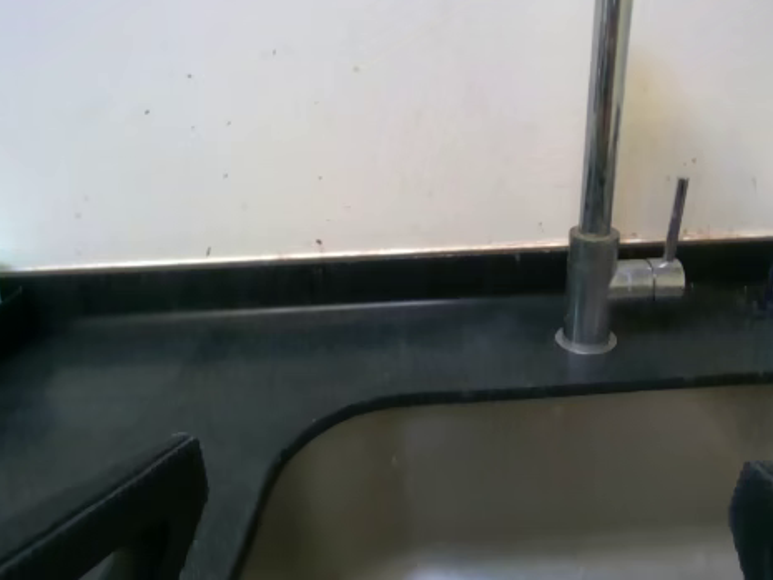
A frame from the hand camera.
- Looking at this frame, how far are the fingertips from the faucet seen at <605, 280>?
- about 36.8 centimeters
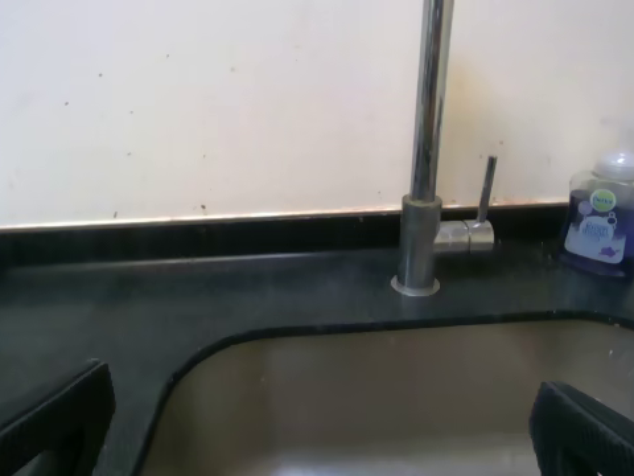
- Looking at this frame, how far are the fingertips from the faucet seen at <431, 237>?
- about 36.8 centimeters
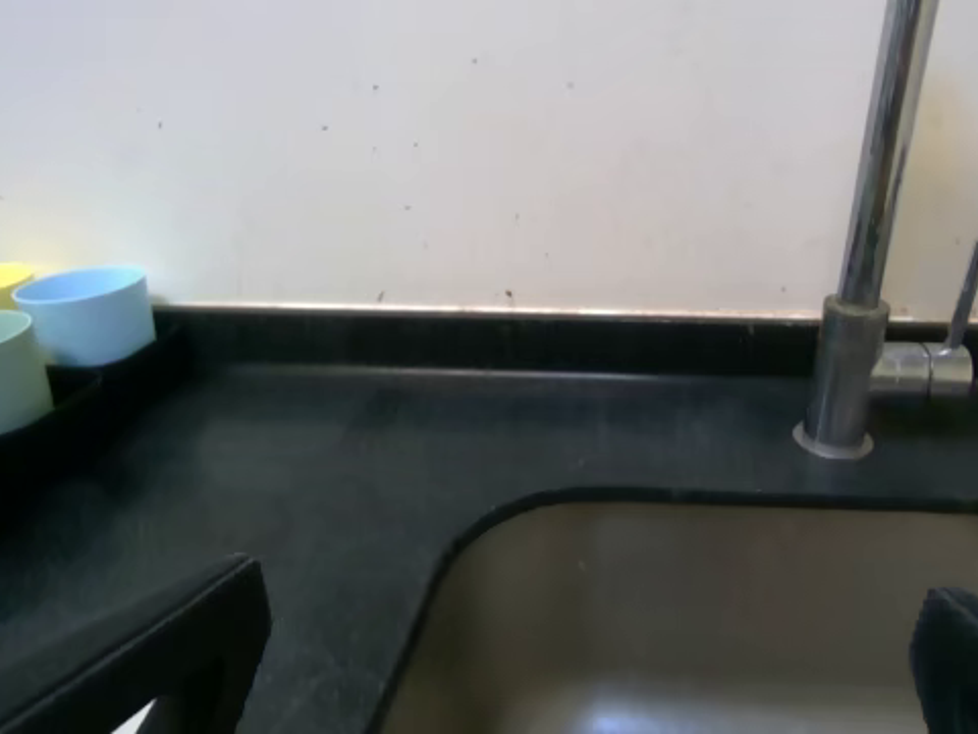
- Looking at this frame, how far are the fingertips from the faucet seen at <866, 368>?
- about 37.6 centimeters
